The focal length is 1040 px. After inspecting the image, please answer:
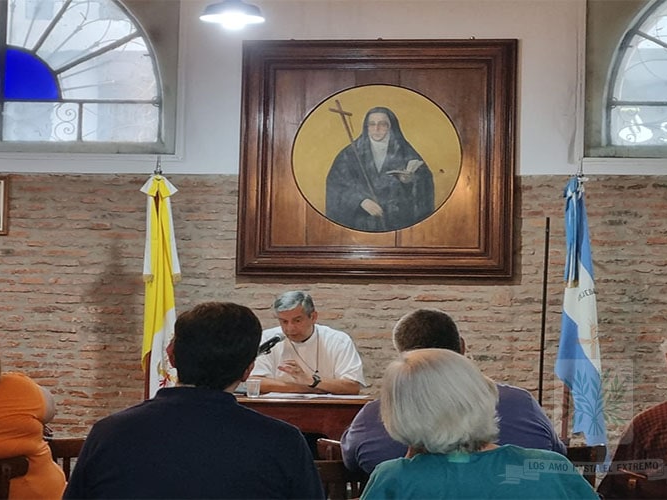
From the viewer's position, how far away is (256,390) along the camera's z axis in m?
6.04

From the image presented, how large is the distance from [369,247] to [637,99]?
244 centimetres

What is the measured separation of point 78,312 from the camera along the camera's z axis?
27.1 ft

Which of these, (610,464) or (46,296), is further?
(46,296)

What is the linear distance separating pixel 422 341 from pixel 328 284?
4.21 m

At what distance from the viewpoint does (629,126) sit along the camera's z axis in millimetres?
8210

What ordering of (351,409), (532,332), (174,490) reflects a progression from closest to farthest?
(174,490) < (351,409) < (532,332)

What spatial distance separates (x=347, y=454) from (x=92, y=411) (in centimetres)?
491

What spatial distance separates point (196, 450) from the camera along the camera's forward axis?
269cm

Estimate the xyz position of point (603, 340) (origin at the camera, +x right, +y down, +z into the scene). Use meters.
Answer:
(2.07, 0.69, 7.94)

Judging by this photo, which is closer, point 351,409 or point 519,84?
point 351,409

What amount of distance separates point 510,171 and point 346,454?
15.3 feet

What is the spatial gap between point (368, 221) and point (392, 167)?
1.52 ft

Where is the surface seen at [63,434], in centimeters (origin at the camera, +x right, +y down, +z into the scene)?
(-215, 147, 824)

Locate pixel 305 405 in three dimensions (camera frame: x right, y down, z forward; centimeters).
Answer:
(-16, 86, 573)

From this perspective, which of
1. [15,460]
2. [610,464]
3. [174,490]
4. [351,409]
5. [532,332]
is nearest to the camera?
[174,490]

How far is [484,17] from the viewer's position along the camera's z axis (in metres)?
8.12

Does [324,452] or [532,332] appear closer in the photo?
[324,452]

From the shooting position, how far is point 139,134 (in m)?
8.46

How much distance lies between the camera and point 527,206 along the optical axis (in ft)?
26.2

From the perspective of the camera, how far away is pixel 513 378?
26.2 feet

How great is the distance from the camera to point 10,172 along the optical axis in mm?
8289

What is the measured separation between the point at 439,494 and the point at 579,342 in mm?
5037
